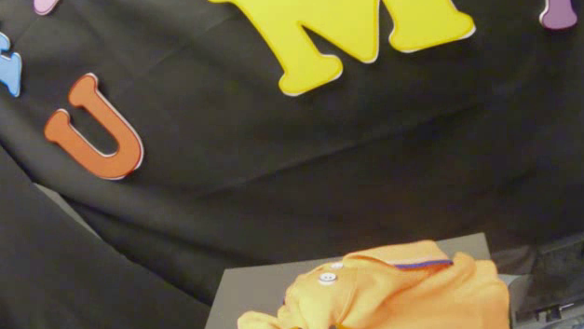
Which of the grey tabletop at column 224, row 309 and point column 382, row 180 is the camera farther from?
point column 382, row 180
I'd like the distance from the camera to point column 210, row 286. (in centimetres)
103.3 cm
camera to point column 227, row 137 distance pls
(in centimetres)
60.2 cm
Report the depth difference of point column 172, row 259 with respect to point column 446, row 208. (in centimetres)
25.7 cm
